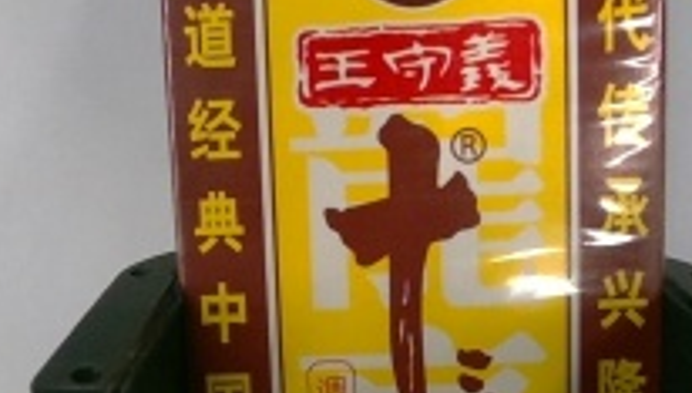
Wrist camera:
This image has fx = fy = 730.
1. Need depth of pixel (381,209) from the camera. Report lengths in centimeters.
That's 8.1 centimeters.
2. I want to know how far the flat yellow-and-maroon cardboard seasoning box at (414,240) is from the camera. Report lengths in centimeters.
That's 8.1 centimeters.
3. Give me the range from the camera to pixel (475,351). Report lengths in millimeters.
82 millimeters or so.
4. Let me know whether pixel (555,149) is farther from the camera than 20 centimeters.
No
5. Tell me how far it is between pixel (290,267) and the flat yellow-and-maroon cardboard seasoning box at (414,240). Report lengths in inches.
~0.6 inches
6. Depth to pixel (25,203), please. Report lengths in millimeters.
It's roughly 206 millimeters from the lens.
